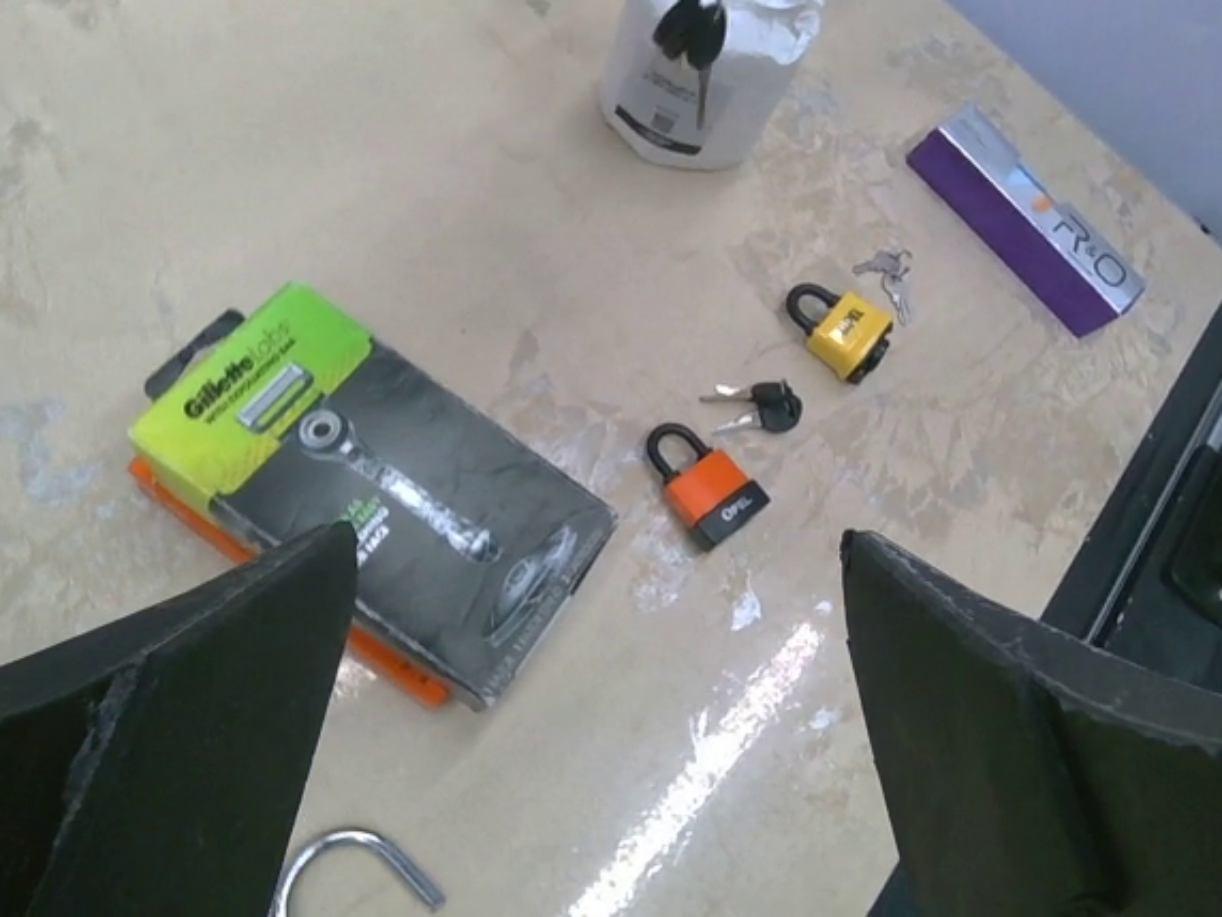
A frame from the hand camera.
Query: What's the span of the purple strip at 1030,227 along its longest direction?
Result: 186 millimetres.
